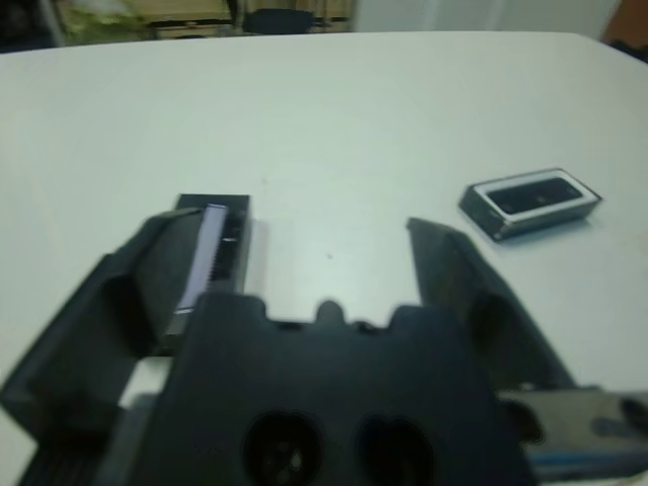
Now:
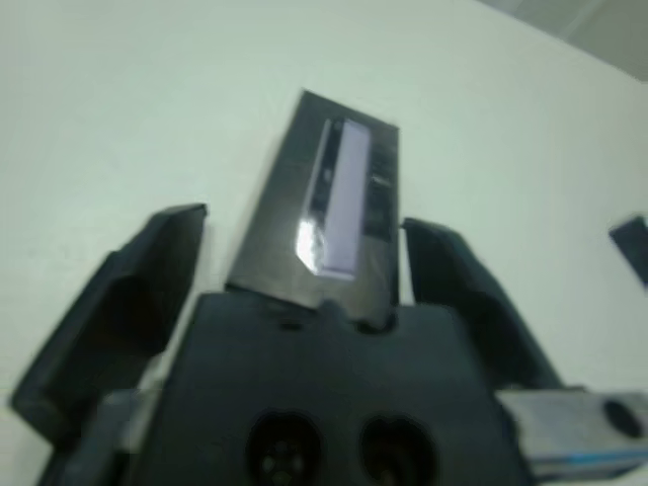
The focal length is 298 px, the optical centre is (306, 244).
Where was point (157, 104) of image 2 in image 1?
[93, 243]
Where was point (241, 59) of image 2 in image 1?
[148, 191]
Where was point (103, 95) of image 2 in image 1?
[61, 249]
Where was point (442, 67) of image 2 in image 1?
[309, 132]
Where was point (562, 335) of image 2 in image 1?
[387, 305]
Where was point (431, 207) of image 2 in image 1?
[285, 245]
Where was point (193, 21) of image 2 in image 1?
[116, 177]
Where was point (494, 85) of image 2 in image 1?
[356, 128]
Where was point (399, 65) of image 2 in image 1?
[270, 146]
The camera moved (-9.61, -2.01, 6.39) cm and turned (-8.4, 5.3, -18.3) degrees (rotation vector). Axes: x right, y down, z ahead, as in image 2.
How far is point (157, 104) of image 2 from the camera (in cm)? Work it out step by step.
Same point in image 1: (93, 243)
Lens distortion: small
With the camera's turn undone = (93, 243) rotated by (8.4, -5.3, 18.3) degrees = (61, 119)
Disparity in x = 61 - 157 = -96 px
Pixels from centre = 61 - 306 = -245 px
Depth = (focal length * move right - pixels from centre * move ahead) / disparity = (298 * (-9.61) - (-245) * 6.39) / (-96) = (-2863.78 - (-1565.55)) / (-96) = -1298.23 / (-96) = 13.5 cm
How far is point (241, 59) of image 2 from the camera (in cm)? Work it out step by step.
Same point in image 1: (148, 191)
Lens distortion: small
With the camera's turn undone = (148, 191) rotated by (8.4, -5.3, 18.3) degrees = (137, 83)
Disparity in x = 137 - 241 = -104 px
Pixels from centre = 137 - 306 = -169 px
Depth = (focal length * move right - pixels from centre * move ahead) / disparity = (298 * (-9.61) - (-169) * 6.39) / (-104) = (-2863.78 - (-1079.91)) / (-104) = -1783.87 / (-104) = 17.2 cm
